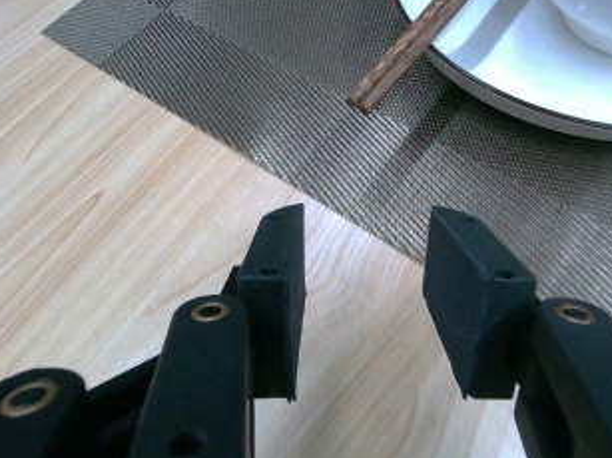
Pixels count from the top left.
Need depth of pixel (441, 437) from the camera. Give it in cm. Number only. 13.1
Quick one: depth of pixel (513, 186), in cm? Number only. 16.5
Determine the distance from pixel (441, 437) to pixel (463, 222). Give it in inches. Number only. 3.0
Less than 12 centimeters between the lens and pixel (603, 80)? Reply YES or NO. NO
